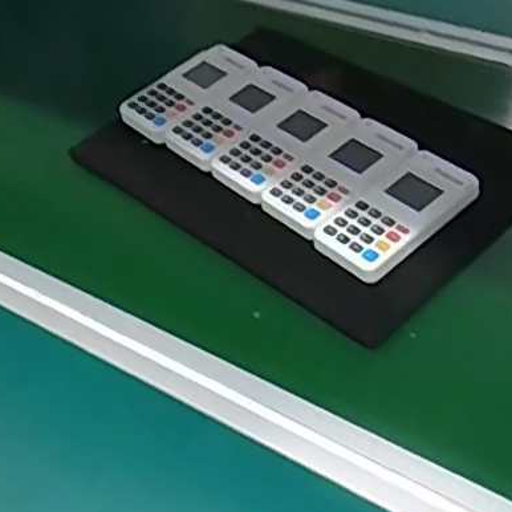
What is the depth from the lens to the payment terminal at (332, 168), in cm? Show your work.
Opposite edges: (280, 222), (391, 128)
Actual size across the view ≈ 11.3 cm
Apparent size = √((391 − 280)² + (222 − 128)²) = 145 px
Focal length ≈ 800 px
Distance from the camera = focal length × actual size ÷ apparent size = 800 × 11.3 ÷ 145 = 62.3 cm
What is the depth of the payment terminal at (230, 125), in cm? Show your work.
Opposite edges: (180, 156), (284, 73)
Actual size across the view ≈ 11.4 cm
Apparent size = √((284 − 180)² + (156 − 73)²) = 133 px
Distance from the camera = focal length × actual size ÷ apparent size = 800 × 11.4 ÷ 133 = 68.6 cm
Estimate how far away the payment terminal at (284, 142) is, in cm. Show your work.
Opposite edges: (227, 187), (337, 100)
Actual size across the view ≈ 11.5 cm
Apparent size = √((337 − 227)² + (187 − 100)²) = 140 px
Distance from the camera = focal length × actual size ÷ apparent size = 800 × 11.5 ÷ 140 = 65.7 cm
